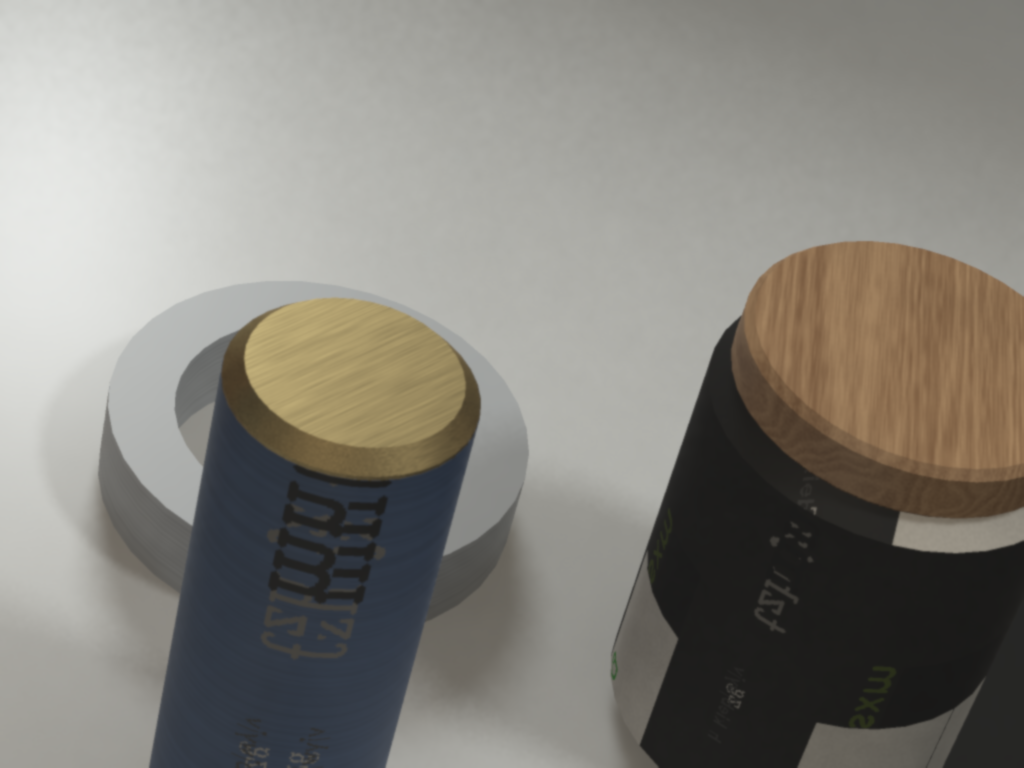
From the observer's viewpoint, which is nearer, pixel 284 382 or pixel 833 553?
pixel 284 382

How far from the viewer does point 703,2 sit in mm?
919

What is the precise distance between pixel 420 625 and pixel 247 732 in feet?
0.142

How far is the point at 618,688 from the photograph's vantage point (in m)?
0.651

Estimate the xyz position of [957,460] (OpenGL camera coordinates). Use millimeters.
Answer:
(95, -16, -564)

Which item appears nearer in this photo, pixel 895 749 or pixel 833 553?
pixel 833 553

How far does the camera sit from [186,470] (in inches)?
25.85

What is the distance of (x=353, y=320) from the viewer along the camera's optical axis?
54.0cm

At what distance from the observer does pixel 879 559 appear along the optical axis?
57.3 centimetres

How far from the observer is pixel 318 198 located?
790 millimetres

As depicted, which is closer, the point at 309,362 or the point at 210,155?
the point at 309,362

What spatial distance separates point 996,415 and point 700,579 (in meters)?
0.078

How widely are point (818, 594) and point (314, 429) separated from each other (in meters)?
0.133

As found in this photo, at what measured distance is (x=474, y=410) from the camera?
1.743ft

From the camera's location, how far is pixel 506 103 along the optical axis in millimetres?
848

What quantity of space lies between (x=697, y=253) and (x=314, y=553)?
308 millimetres

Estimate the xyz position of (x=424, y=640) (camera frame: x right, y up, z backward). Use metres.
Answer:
(-0.022, -0.065, -0.663)

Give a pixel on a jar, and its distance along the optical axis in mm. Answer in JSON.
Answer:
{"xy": [836, 522], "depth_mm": 571}
